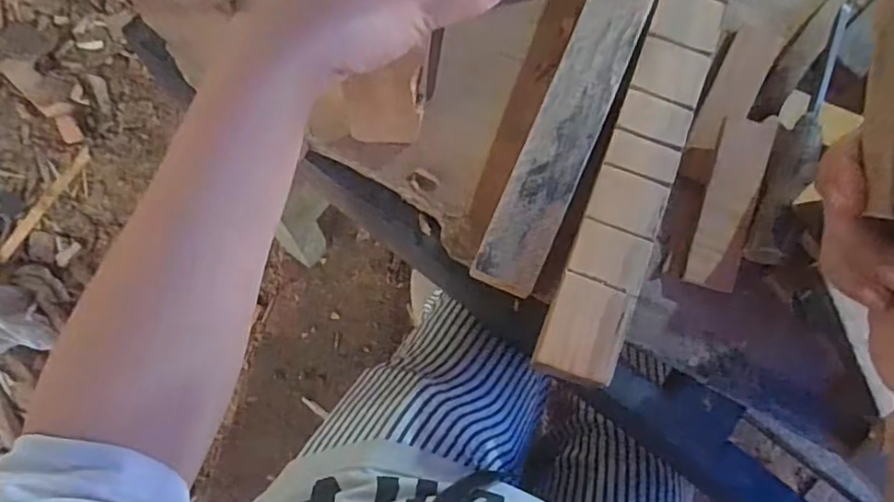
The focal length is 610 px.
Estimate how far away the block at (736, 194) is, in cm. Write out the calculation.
Endpoints: (752, 122), (705, 288)
Real size ≈ 14.0 cm
Size in pixels = √((752 − 705)² + (288 − 122)²) = 173 px
Depth = focal length × real size / size in pixels = 610 × 14.0 / 173 = 49.4 cm
